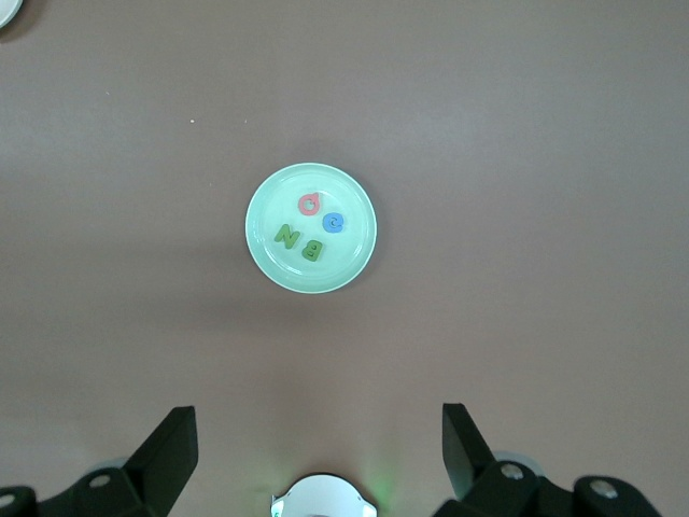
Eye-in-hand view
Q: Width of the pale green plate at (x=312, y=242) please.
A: 0.197m
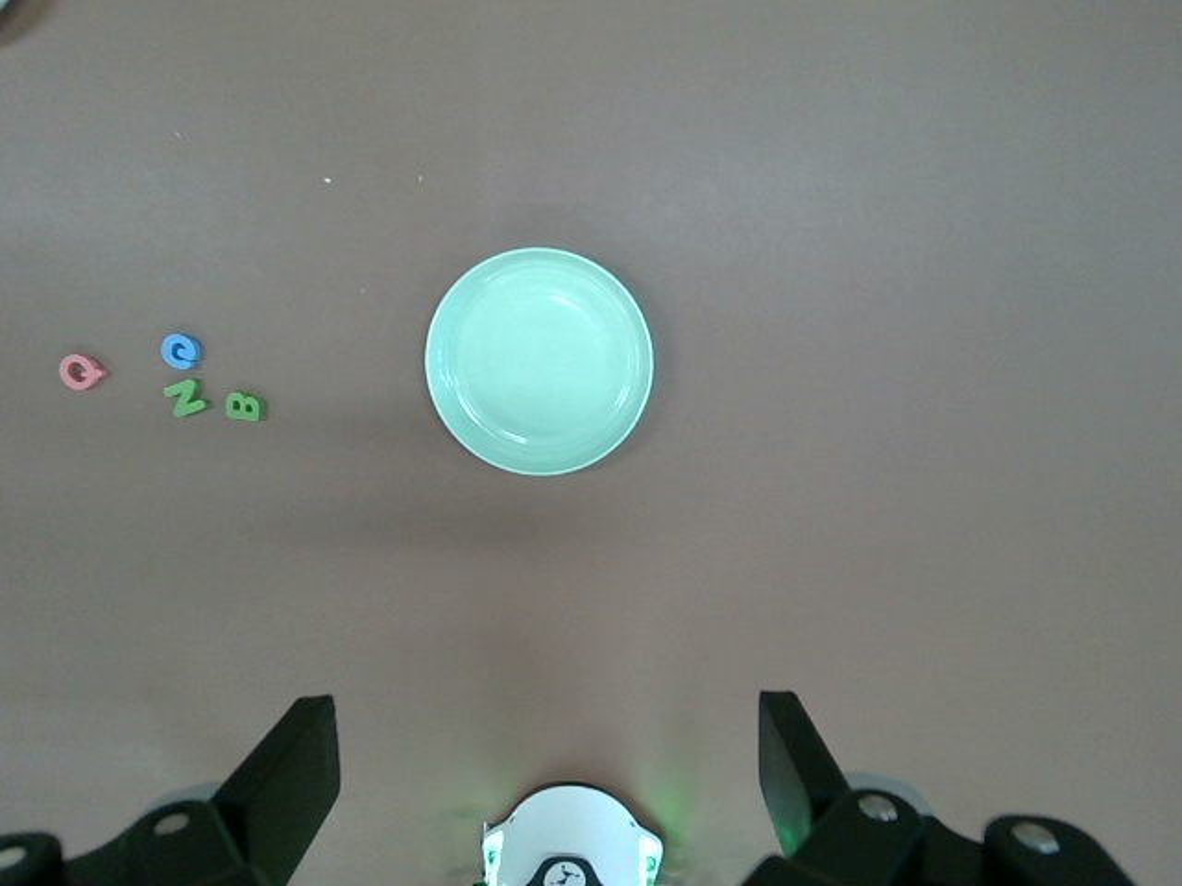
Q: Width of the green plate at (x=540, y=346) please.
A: 0.199m
